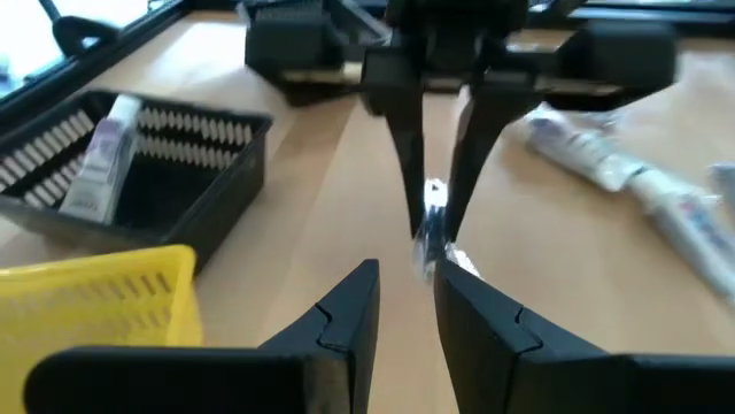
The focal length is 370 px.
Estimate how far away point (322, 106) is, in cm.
34.8
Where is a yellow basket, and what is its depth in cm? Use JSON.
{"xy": [110, 299], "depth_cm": 17.0}
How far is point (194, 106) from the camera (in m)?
0.254
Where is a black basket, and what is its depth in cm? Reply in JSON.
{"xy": [192, 185], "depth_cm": 27.4}
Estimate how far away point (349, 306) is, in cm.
7.4
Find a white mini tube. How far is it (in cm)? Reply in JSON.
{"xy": [678, 212], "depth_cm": 23.0}
